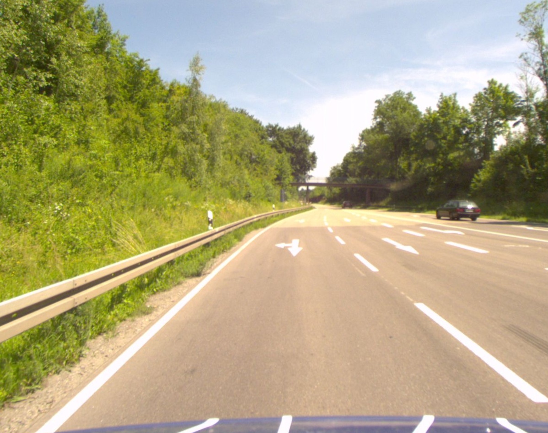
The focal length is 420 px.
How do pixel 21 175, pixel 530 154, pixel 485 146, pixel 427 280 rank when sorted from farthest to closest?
pixel 485 146 > pixel 530 154 > pixel 21 175 > pixel 427 280

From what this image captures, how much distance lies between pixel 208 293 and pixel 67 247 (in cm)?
412

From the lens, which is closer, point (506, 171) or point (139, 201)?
point (139, 201)

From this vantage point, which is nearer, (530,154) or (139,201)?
(139,201)

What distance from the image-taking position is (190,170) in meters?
33.7

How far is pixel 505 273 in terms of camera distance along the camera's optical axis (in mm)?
9088

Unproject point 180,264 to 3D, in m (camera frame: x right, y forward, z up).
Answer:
(-2.04, 9.36, -1.05)

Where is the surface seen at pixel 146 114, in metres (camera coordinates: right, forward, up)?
(-9.39, 31.19, 7.58)

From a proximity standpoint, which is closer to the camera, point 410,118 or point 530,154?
point 530,154

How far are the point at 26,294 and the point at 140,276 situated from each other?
251 centimetres

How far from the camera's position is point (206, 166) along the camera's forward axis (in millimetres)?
34508

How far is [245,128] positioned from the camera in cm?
7537

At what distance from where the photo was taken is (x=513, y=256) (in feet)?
38.3

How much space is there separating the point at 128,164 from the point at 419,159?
47.7 m

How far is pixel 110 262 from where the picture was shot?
33.1 feet

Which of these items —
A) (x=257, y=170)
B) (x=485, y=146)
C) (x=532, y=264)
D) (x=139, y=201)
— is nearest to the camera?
(x=532, y=264)

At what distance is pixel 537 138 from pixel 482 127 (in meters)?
12.5

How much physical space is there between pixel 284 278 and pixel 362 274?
180 cm

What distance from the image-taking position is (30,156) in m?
13.5

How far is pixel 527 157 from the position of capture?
34.9 m

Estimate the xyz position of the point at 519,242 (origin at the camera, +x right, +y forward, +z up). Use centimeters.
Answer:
(901, 1505, -94)

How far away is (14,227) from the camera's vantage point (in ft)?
35.1

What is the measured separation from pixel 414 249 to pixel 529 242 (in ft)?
15.2
